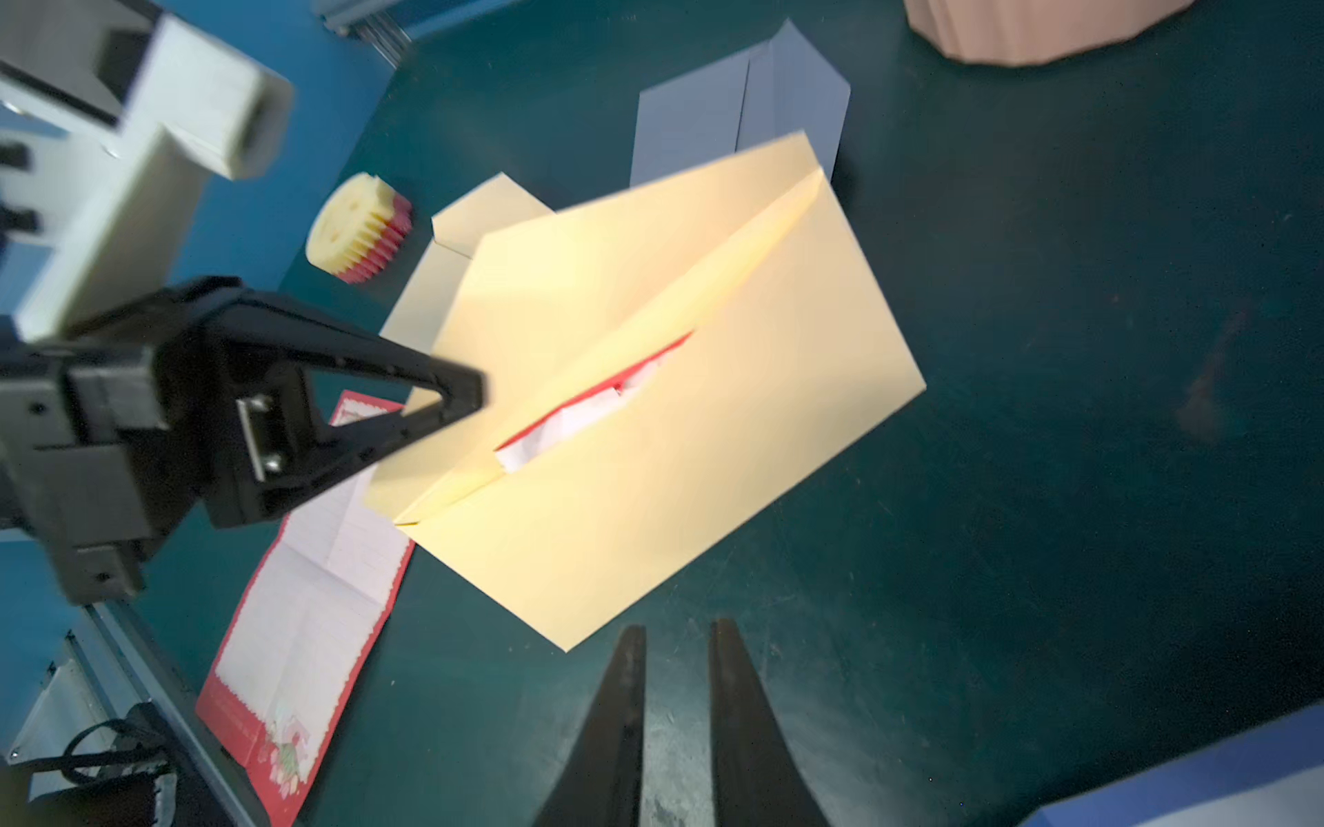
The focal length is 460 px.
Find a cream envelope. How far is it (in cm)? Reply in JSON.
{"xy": [719, 256], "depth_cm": 17.4}
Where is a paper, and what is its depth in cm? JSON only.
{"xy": [774, 90], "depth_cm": 31.0}
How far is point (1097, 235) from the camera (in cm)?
20.4
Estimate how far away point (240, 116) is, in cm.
12.1
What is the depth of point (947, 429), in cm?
20.4
